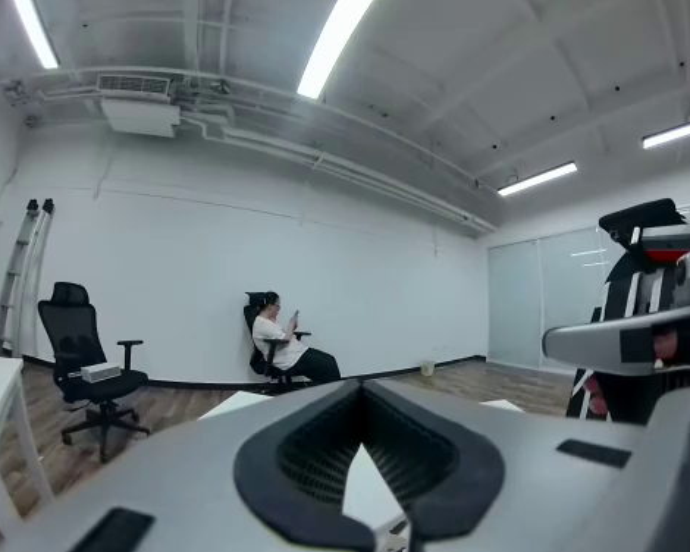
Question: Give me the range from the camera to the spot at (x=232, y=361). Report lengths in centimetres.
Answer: Somewhere near 222.9 centimetres.

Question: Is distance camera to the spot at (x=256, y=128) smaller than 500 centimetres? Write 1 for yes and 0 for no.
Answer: 1

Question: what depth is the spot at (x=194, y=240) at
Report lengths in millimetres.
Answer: Its depth is about 2185 millimetres.

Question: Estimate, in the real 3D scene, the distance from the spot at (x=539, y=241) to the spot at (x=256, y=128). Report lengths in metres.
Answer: Somewhere around 4.803 metres.

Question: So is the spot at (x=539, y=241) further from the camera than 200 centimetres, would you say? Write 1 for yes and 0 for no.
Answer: 1

